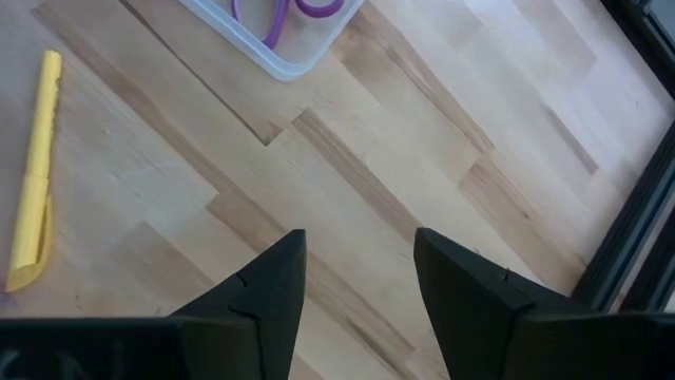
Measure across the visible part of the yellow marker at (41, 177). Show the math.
True size: about 13.6 cm
Edges: (26, 285), (60, 56)
Size in the image = sqrt((60 - 26)^2 + (285 - 56)^2) = 232 px
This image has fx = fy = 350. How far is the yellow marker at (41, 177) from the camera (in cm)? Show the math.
Distance from the camera = focal length * true size / size in the image = 350 * 13.6 / 232 = 20.5 cm
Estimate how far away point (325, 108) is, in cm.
25.7
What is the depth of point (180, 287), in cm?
21.8
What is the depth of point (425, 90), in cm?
28.3
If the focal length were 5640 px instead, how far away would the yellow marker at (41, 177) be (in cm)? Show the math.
Distance from the camera = focal length * true size / size in the image = 5640 * 13.6 / 232 = 330.6 cm
